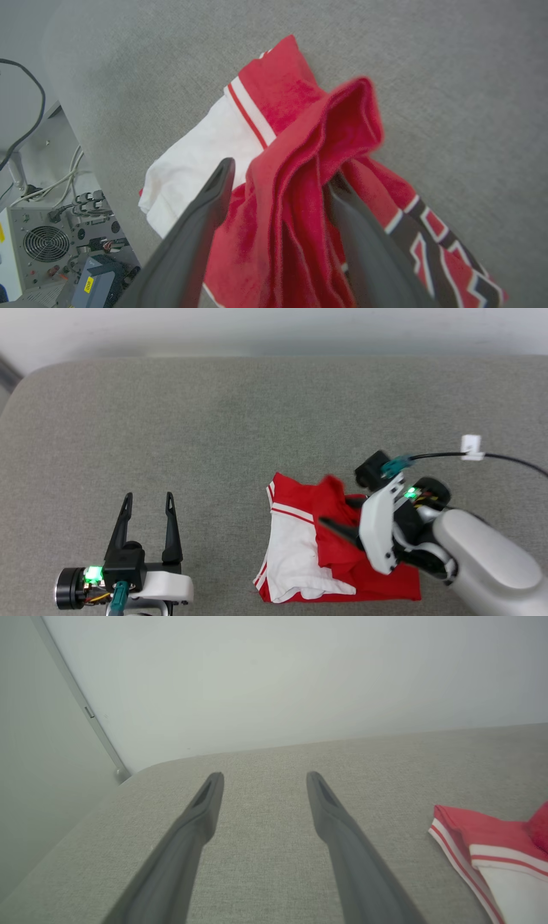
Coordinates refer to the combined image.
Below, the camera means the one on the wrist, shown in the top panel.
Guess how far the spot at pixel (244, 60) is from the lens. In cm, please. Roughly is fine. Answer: Approx. 19 cm
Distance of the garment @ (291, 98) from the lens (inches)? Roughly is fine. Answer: Approx. 6 in
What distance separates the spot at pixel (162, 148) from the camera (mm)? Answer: Approx. 199 mm
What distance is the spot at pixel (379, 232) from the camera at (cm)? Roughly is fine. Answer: Approx. 7 cm
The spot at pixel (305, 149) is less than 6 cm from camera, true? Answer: No
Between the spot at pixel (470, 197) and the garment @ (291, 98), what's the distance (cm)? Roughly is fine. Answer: Approx. 13 cm
